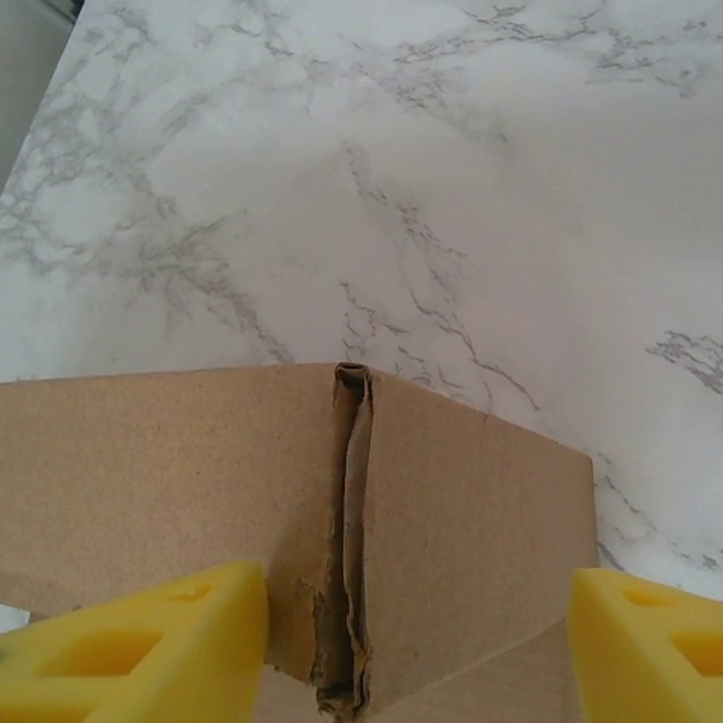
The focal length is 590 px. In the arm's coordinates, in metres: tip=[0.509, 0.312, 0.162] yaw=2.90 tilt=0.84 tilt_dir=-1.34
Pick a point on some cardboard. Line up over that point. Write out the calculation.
Cardboard: at (420, 533)
Spot straight below the gripper: (464, 588)
Error right in the image: about -0.005 m
Error up in the image: about 0.010 m
Image right, in the arm's axes = (cos(yaw), sin(yaw)) = (cos(2.90), sin(2.90)) = (-0.971, 0.239)
Image up, in the arm's axes = (-sin(yaw), cos(yaw)) = (-0.239, -0.971)
Move = error right * image right + error up * image up = -0.005 * (-0.971, 0.239) + 0.010 * (-0.239, -0.971) = (0.002, -0.011) m
Target = tip + move = (0.509, 0.312) + (0.002, -0.011) = (0.511, 0.301) m
Length of the move = sqrt(0.002^2 + (-0.011)^2) = 0.011 m
Lined up before moving (within 0.02 m)? 0.011 < 0.02, so yes
